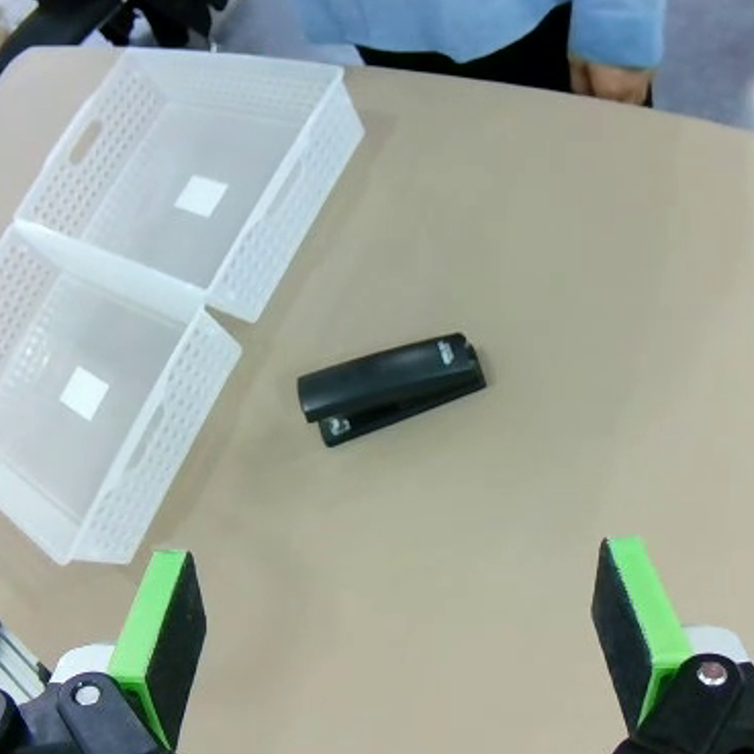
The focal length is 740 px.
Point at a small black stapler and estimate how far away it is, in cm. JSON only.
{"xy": [356, 397], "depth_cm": 46.4}
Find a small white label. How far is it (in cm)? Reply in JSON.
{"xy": [203, 193], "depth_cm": 65.9}
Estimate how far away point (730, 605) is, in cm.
37.7
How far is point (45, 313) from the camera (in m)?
0.678
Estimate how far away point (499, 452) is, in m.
0.466
